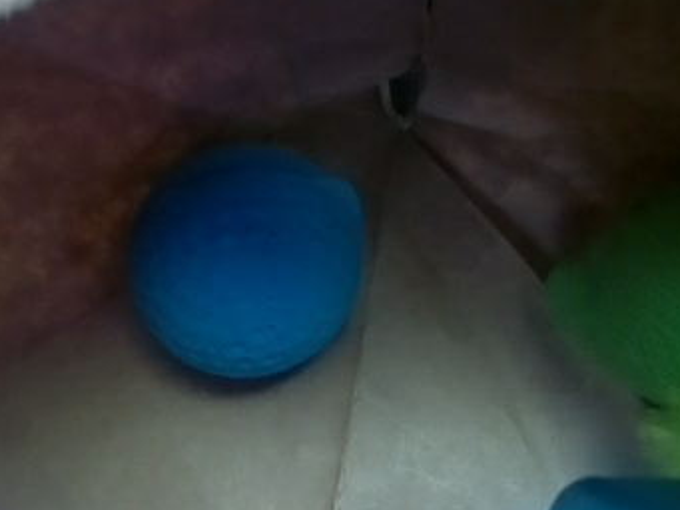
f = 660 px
The actual distance between pixel 365,164 and pixel 158,463 is close to 7 centimeters.
Pixel 637,361 appears at a camera distance of 10 centimeters.
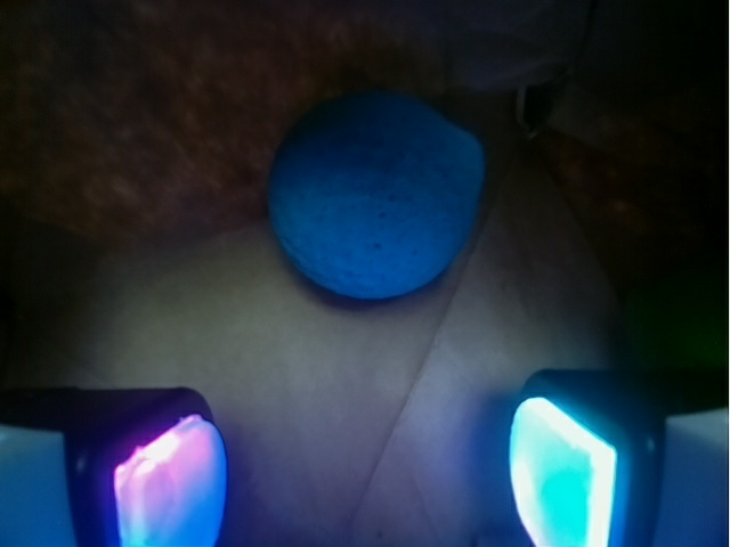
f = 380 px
The actual distance between pixel 335,25 and pixel 637,170 is close to 7 centimeters.
Pixel 108,120 appears at a camera distance of 8 centimeters.
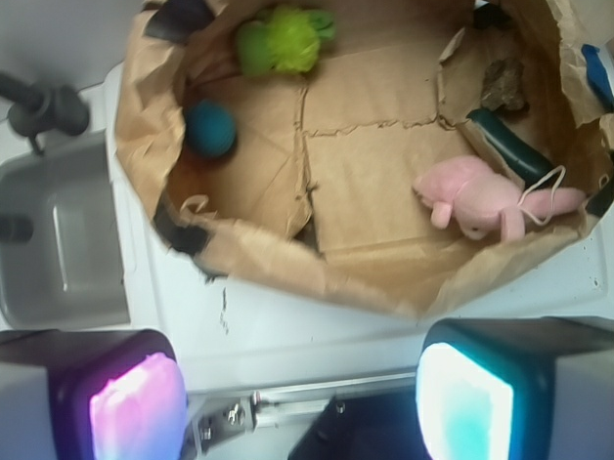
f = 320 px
The actual distance between pixel 275,366 and pixel 416,233 is close to 15 centimeters.
Pixel 603,241 appears at a camera distance of 23 centimeters.
